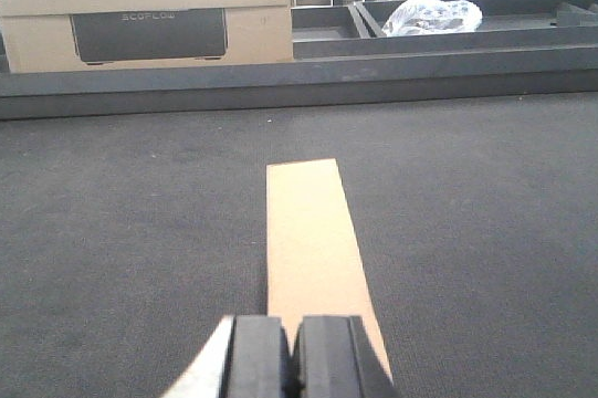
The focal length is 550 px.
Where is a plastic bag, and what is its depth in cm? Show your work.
Position in the image: (420, 14)
Endpoints: (391, 17), (481, 12)
Span in pixels = sqrt((481 - 391)^2 + (17 - 12)^2) = 90 px
True span ≈ 25.7 cm
Distance from the camera = focal length * true span / span in pixels = 550 * 25.7 / 90 = 157.1 cm
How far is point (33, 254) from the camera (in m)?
0.593
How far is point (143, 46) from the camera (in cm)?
91.9
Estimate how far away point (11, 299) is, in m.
0.531
